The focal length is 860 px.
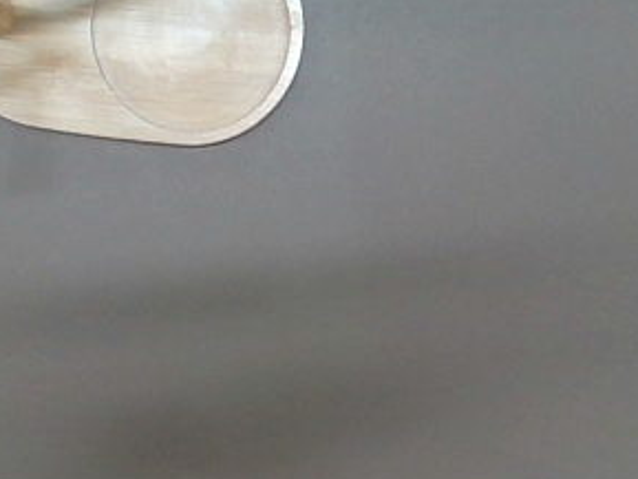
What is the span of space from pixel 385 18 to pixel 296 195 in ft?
0.396

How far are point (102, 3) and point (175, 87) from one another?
0.216ft

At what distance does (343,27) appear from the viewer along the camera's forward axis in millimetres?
541

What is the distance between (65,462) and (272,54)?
0.986 ft

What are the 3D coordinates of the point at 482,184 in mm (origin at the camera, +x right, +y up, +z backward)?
(103, 34, -562)

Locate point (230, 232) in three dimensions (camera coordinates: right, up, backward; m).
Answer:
(-0.057, 0.004, -0.550)

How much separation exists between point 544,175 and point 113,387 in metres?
0.312

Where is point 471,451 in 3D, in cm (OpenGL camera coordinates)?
(10.3, -14.5, -58.5)

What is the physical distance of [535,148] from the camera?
1.846 feet

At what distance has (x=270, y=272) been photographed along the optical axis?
0.556 meters

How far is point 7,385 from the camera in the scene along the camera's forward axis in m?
0.548

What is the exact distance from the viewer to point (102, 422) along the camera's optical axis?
557 millimetres

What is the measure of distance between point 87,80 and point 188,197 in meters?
0.095

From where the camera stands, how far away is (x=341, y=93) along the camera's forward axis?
546 mm

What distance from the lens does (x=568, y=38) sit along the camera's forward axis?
1.823ft

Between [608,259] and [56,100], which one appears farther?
[608,259]

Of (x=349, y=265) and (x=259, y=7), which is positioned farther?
(x=349, y=265)

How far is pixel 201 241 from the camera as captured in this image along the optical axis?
54.9 centimetres

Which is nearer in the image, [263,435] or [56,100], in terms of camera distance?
[56,100]

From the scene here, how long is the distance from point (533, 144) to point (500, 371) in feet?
0.494

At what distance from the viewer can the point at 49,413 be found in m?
0.553
